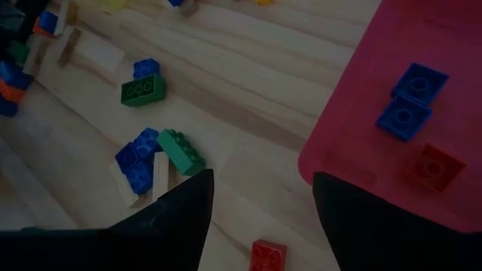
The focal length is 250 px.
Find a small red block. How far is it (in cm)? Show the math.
Pixel: (268, 252)
Edges: (252, 254), (284, 258)
Size in pixels = sqrt((284 - 252)**2 + (258 - 254)**2) = 32 px
True size ~ 3.4 cm
Depth = focal length * true size / size in pixels = 250 * 3.4 / 32 = 26.6 cm
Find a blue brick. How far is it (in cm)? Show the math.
Pixel: (402, 120)
Edges: (392, 134), (415, 101)
Size in pixels = sqrt((415 - 392)**2 + (134 - 101)**2) = 40 px
True size ~ 3.5 cm
Depth = focal length * true size / size in pixels = 250 * 3.5 / 40 = 21.9 cm
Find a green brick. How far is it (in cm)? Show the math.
Pixel: (144, 90)
Edges: (121, 97), (165, 84)
Size in pixels = sqrt((165 - 121)**2 + (97 - 84)**2) = 46 px
True size ~ 7.1 cm
Depth = focal length * true size / size in pixels = 250 * 7.1 / 46 = 38.6 cm
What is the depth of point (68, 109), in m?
0.44
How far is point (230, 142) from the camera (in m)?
0.31
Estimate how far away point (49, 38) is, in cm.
50.2
